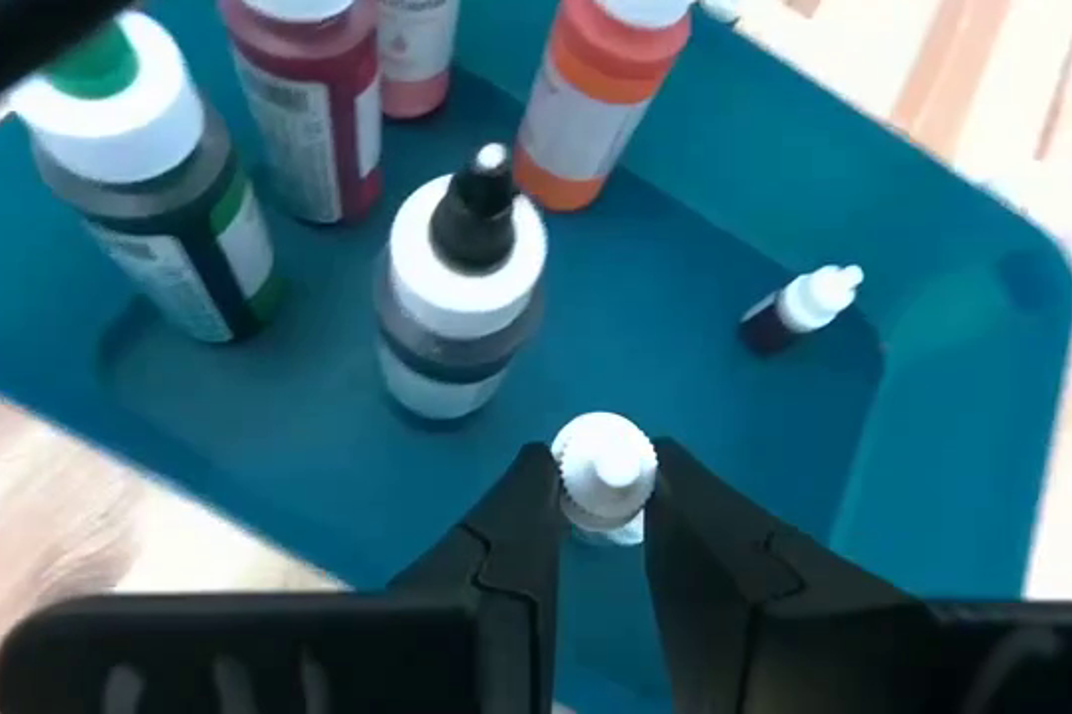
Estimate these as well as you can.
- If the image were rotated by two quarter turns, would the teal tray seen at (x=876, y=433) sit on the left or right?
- left
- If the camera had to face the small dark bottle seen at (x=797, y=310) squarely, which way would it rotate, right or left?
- right
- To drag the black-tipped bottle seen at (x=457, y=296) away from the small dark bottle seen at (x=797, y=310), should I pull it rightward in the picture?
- no
